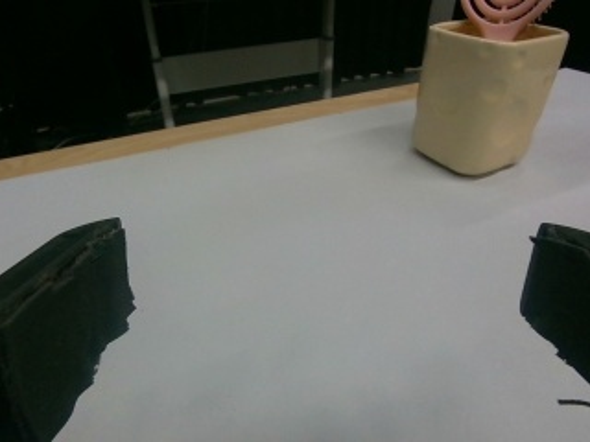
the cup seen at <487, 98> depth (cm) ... 29.8
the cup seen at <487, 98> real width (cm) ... 9.7
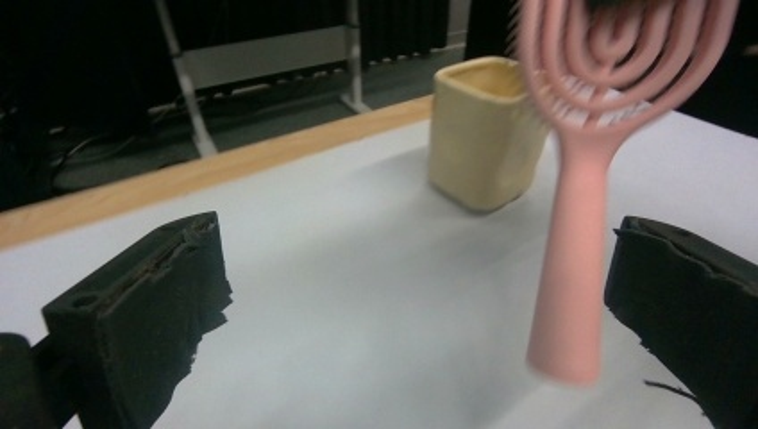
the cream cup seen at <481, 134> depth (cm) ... 30.4
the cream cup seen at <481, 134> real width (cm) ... 9.8
